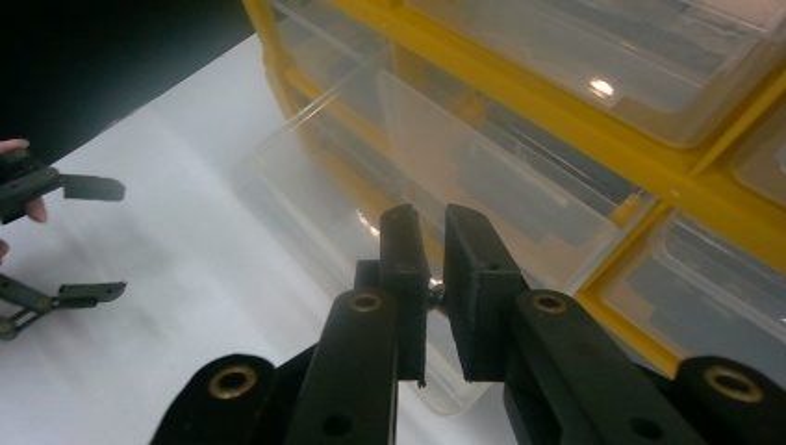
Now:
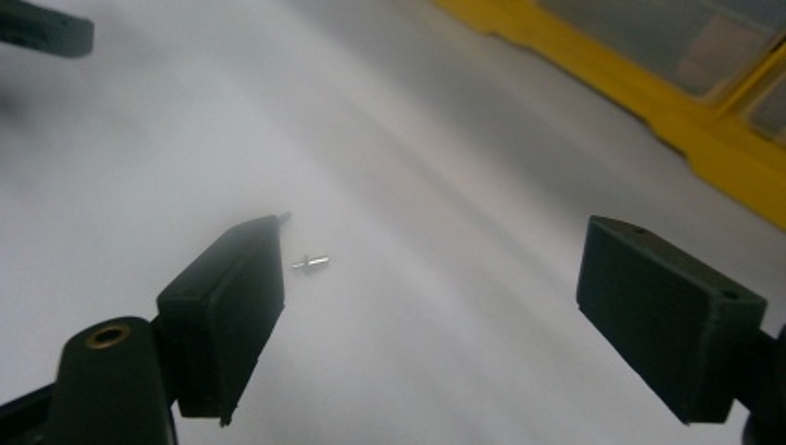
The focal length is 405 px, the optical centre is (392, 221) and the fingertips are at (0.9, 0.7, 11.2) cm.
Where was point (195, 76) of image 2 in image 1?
[193, 279]
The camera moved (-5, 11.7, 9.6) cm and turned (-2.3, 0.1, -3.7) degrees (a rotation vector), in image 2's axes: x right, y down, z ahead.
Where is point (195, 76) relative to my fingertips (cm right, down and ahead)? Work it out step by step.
Same point in image 1: (193, 279)
Lens distortion: small
Without the rotation = (193, 279) rotated by (2.3, -0.1, 3.7) degrees = (190, 250)
Parallax in y = 250 - 76 = 174 px
Pixels from centre = 250 - 221 = 29 px
Depth = (focal length · move down - pixels from centre · move ahead) / parallax = (405 · 11.7 - 29 · 9.6) / 174 = (4738.5 - 278.4) / 174 = 4460.1 / 174 = 25.6 cm
Right of the camera ≈ -12.6 cm
Down from the camera ≈ -9.3 cm
Offset = (right, down, depth) - fingertips = (-12.6, -9.3, 25.6) - (0.9, 0.7, 11.2) = (-13.5, -10.0, 14.4) cm
Would closing now pinch that exact spot? no
